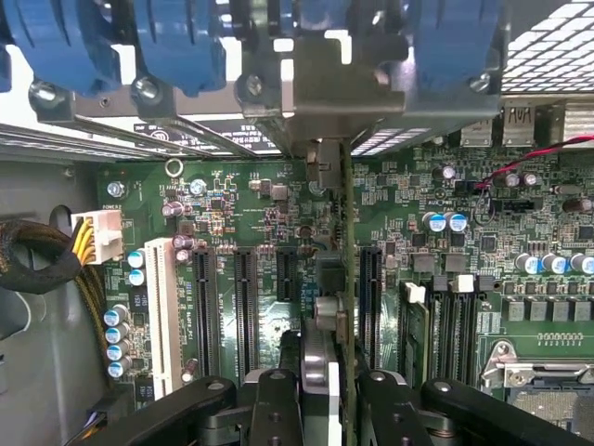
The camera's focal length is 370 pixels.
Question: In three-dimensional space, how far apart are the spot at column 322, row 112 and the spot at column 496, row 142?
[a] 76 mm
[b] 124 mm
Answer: b

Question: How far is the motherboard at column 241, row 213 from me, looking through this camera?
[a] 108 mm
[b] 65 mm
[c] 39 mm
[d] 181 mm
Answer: d

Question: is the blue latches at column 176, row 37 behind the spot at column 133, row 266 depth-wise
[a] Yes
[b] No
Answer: b

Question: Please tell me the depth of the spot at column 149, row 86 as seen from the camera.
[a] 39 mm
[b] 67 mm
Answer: b

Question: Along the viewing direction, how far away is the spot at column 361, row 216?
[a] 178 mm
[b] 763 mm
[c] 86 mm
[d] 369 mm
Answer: a

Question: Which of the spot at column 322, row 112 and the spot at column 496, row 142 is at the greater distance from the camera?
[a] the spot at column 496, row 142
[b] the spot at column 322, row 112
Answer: a

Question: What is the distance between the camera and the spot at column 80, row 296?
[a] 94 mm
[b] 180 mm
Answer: b

